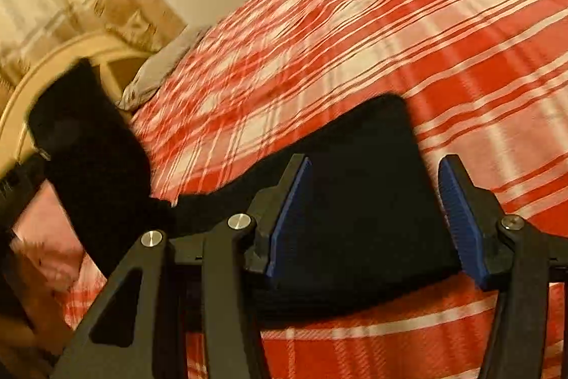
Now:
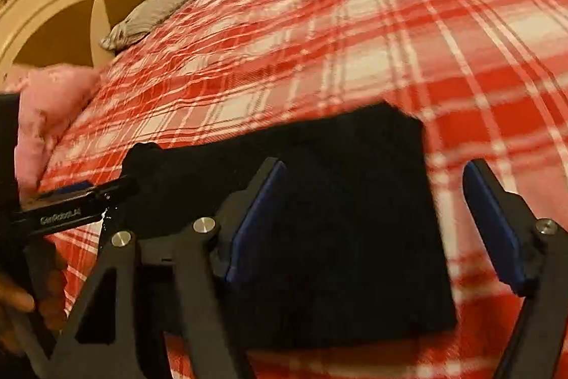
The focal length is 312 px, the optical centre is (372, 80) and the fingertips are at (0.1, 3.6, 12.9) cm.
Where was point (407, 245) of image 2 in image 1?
[410, 205]
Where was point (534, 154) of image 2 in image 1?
[513, 101]
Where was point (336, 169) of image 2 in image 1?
[344, 155]
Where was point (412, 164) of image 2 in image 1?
[406, 138]
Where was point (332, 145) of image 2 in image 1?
[339, 137]
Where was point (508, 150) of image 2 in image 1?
[488, 104]
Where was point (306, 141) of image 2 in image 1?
[316, 139]
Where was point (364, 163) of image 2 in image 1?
[366, 145]
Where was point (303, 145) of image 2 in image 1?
[319, 142]
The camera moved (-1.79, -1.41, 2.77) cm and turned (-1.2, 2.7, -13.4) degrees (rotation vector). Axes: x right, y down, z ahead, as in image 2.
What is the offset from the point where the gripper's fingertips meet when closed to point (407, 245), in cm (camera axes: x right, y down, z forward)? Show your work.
Same point in image 1: (410, 205)
Lens distortion: too large to triangulate
Depth ~ 13.7 cm
Right of the camera ~ 1.7 cm
Down from the camera ~ 8.1 cm
From the fingertips = (right, down, depth) - fingertips = (1.7, 8.1, 13.7) - (0.1, 3.6, 12.9) = (1.6, 4.5, 0.8) cm
Between the fingers? no
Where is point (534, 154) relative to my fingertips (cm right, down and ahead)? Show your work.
Same point in image 1: (513, 101)
Lens distortion: too large to triangulate
Depth ~ 15.7 cm
Right of the camera ~ 9.3 cm
Down from the camera ~ 4.2 cm
From the fingertips = (right, down, depth) - fingertips = (9.3, 4.2, 15.7) - (0.1, 3.6, 12.9) = (9.2, 0.6, 2.8) cm
Between the fingers? no
